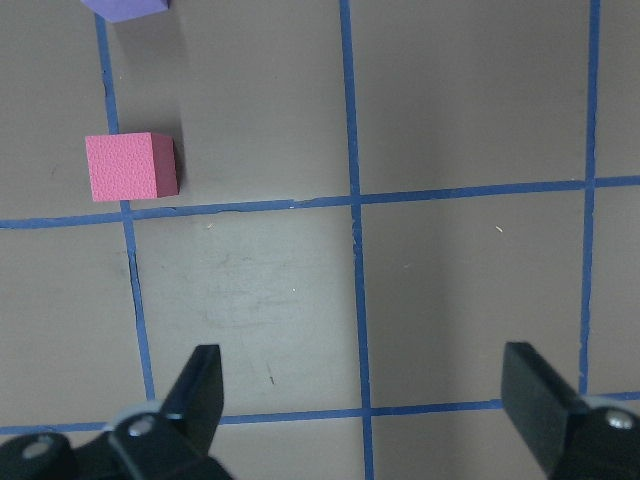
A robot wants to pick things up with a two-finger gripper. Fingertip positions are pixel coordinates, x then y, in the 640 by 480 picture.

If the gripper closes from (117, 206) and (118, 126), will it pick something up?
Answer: Yes

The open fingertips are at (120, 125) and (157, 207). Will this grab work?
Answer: Yes

